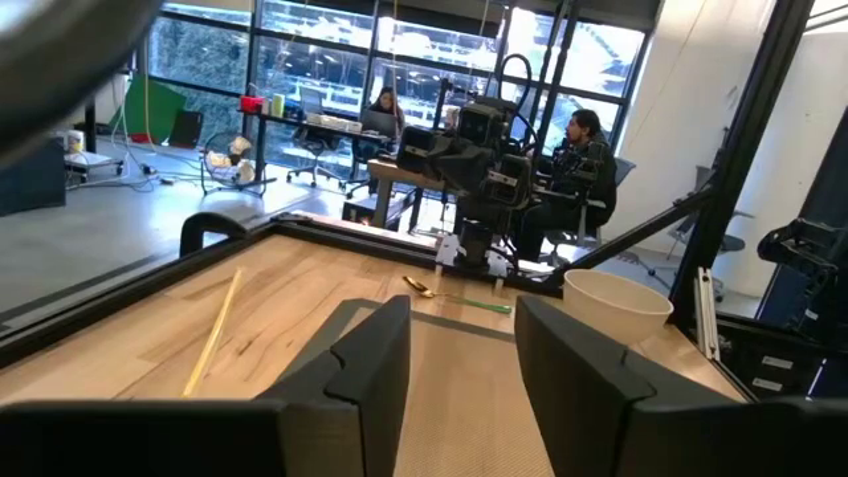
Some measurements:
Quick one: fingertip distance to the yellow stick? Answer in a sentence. I'd put it at 40.0 centimeters.
